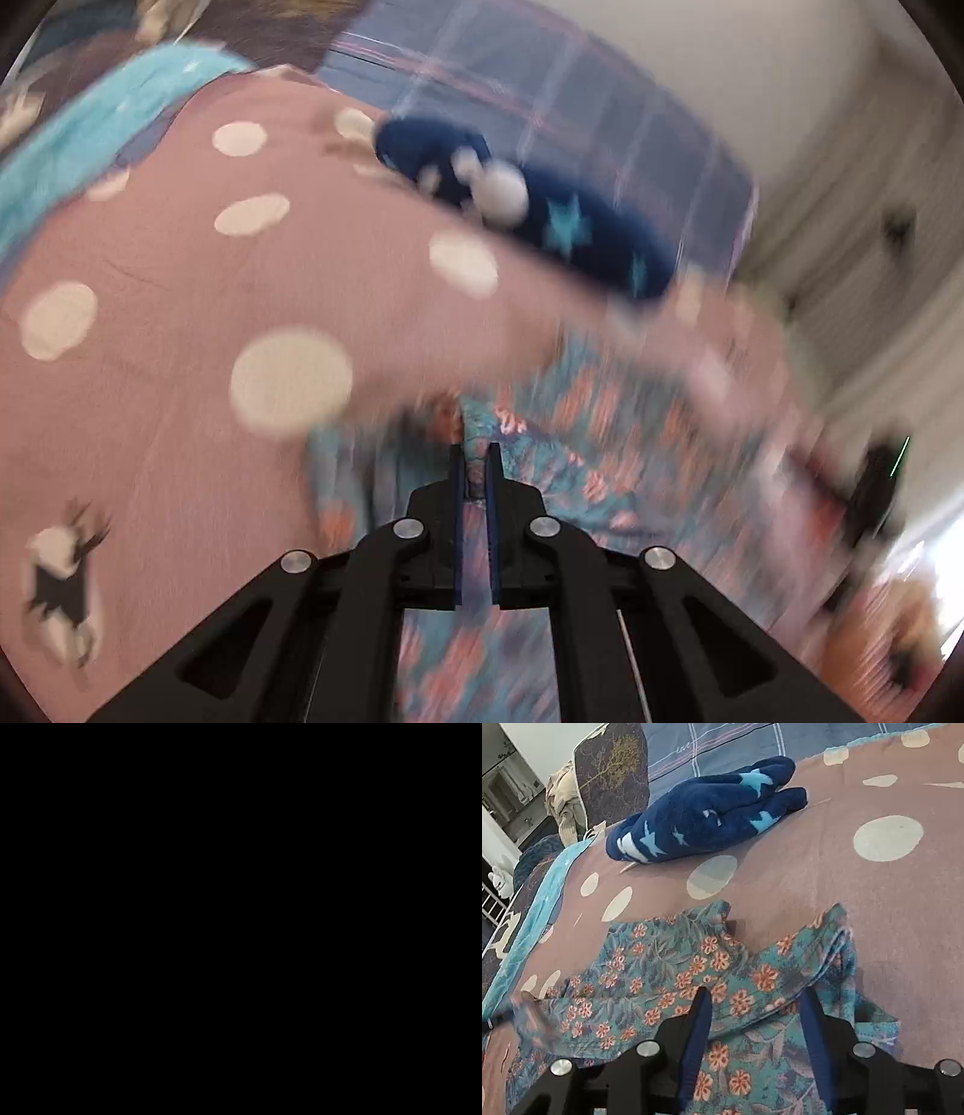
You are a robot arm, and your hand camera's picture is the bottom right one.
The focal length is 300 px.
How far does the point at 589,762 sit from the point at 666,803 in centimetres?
115.3

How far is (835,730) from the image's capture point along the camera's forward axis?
63.4cm

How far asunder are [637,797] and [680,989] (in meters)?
1.05

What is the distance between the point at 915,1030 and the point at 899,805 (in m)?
0.23

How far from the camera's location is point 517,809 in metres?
3.10

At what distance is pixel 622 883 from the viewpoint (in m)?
0.52

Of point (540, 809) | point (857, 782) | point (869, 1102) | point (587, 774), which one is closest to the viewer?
point (869, 1102)

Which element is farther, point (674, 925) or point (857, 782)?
point (857, 782)

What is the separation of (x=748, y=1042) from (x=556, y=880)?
2.745ft

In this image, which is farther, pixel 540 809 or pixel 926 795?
pixel 540 809

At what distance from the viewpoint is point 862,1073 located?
0.226 feet

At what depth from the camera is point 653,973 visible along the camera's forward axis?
0.29 metres

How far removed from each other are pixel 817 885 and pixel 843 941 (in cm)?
7.8

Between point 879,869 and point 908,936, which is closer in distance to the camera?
point 908,936

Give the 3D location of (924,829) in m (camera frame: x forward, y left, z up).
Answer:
(0.205, -0.174, 0.080)

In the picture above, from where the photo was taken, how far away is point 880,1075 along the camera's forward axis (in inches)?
2.55

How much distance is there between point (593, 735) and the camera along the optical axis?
1.11 metres

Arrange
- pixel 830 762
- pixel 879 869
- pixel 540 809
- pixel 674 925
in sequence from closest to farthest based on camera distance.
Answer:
1. pixel 879 869
2. pixel 674 925
3. pixel 830 762
4. pixel 540 809

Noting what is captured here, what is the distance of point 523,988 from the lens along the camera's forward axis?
0.56 metres

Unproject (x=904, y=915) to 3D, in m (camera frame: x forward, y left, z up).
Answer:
(0.172, -0.122, 0.003)

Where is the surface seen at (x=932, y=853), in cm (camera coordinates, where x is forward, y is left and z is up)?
(18.5, -16.3, 5.2)

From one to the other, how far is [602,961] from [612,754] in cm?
112.8

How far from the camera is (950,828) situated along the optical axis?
18.7 cm
